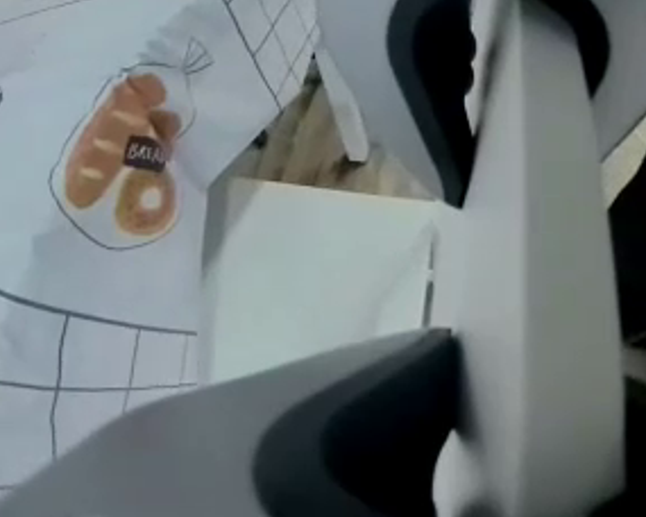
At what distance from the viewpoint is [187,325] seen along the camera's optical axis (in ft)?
1.187

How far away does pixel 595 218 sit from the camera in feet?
0.184

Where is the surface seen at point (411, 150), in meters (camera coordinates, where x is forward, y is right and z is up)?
(0.103, 0.027, 0.034)

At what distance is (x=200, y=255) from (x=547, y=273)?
0.363 metres

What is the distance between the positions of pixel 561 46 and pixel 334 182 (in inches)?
38.00

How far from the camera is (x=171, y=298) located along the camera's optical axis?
33.7 centimetres

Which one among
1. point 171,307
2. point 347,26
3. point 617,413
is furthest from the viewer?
point 171,307

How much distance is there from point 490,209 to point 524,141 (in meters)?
0.029

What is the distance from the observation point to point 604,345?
49mm

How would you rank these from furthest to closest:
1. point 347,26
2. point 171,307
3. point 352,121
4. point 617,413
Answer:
point 352,121
point 171,307
point 347,26
point 617,413

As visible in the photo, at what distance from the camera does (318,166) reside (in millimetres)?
1044

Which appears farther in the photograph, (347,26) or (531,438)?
(347,26)

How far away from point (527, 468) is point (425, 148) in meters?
0.087

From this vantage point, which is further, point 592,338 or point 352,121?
point 352,121

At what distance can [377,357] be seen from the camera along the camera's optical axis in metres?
0.094

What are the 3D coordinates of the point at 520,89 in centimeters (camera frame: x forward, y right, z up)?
(6.5, 4.5, 4.0)

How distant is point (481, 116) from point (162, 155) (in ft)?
0.892

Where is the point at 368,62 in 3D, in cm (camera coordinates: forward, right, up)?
(8.1, 0.9, 5.0)

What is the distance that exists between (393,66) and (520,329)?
70 millimetres

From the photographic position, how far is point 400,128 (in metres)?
0.096

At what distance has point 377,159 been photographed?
99.3 cm

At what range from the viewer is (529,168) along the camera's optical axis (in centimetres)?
6.1
